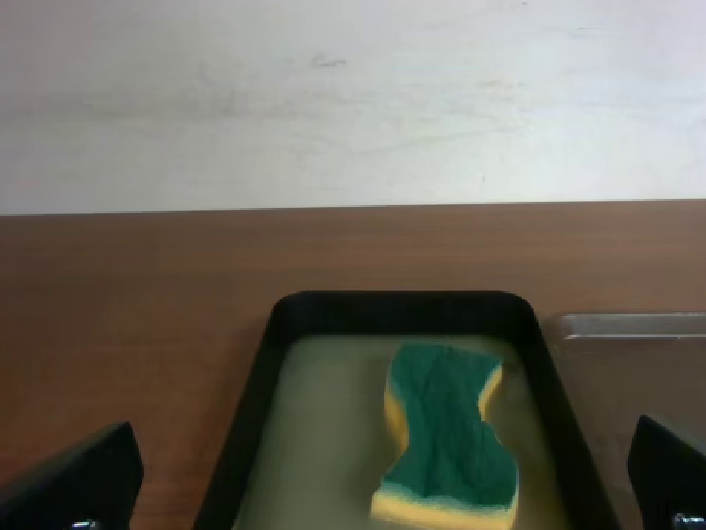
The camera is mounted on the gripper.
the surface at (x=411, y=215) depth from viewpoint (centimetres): 60.1
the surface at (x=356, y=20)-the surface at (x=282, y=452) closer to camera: surface at (x=282, y=452)
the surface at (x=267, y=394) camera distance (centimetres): 32.4
